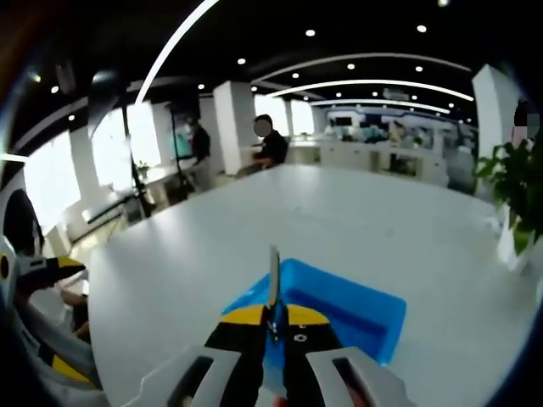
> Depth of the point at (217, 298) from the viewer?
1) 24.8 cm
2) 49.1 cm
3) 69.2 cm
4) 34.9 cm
1
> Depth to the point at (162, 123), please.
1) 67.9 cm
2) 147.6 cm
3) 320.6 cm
3
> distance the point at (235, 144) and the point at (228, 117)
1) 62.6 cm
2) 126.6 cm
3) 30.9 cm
1
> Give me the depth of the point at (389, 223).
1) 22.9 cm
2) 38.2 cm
2
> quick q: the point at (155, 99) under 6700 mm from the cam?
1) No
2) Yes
2
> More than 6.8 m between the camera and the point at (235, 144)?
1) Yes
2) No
2
